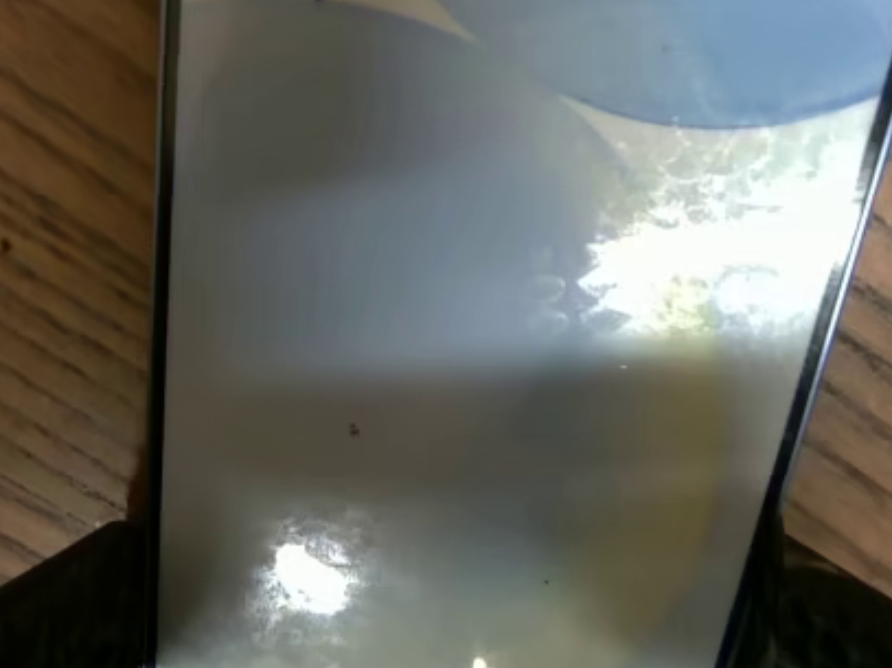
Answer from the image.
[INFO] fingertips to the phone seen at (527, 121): Right: 0.8 centimeters, then up: 5.8 centimeters, then forward: 0.2 centimeters
